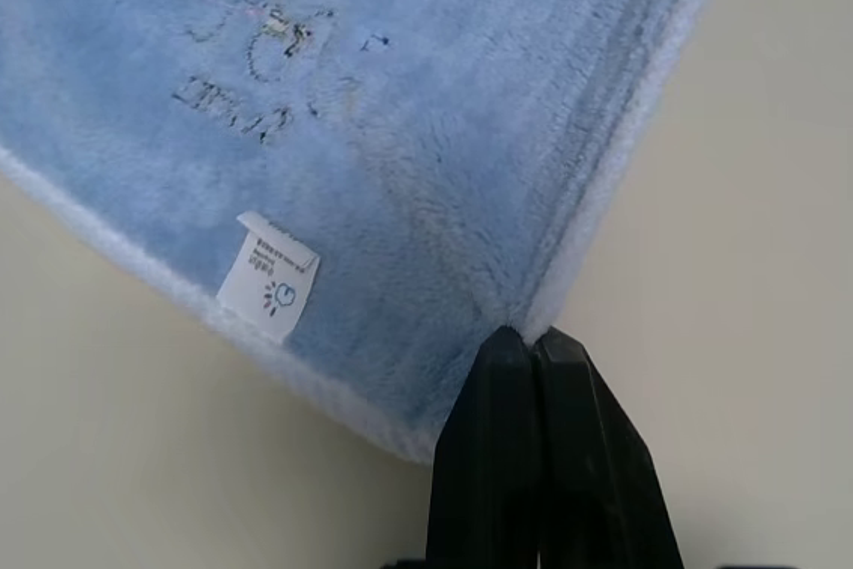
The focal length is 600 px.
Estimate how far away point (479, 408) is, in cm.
8.4
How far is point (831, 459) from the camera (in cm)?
13.8
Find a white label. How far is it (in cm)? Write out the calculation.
Location: (270, 280)
Edges: (238, 316), (289, 237)
Size in the image = √((289 − 238)² + (316 − 237)²) = 94 px
Physical size ≈ 2.1 cm
Depth = focal length × physical size / size in the image = 600 × 2.1 / 94 = 13.4 cm
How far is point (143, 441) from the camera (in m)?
0.15
